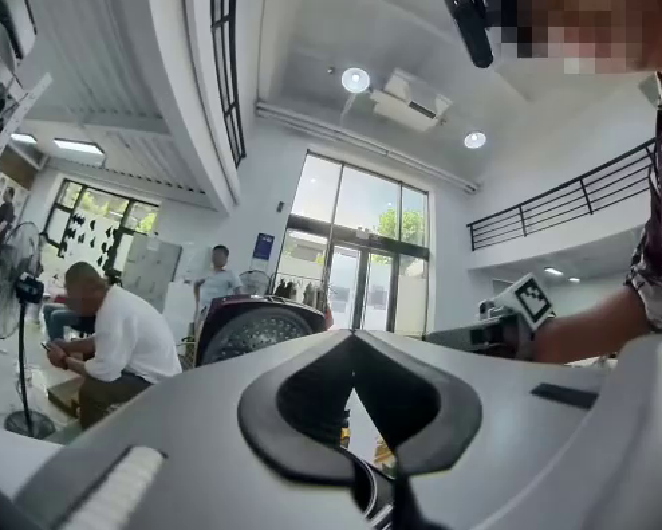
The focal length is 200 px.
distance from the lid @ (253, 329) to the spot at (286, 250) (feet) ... 12
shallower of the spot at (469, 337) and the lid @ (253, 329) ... spot at (469, 337)
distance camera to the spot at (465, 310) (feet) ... 15
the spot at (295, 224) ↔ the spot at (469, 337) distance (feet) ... 13
